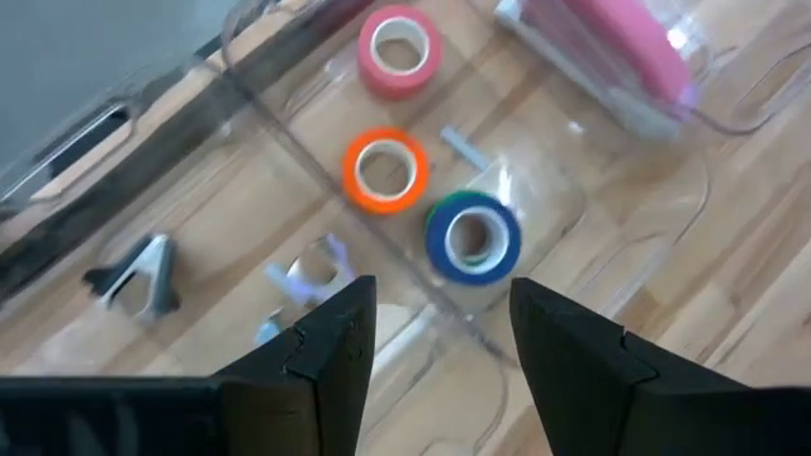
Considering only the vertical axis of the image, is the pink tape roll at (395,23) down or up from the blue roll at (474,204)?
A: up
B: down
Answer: A
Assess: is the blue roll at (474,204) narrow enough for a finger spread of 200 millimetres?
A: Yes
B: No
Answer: A
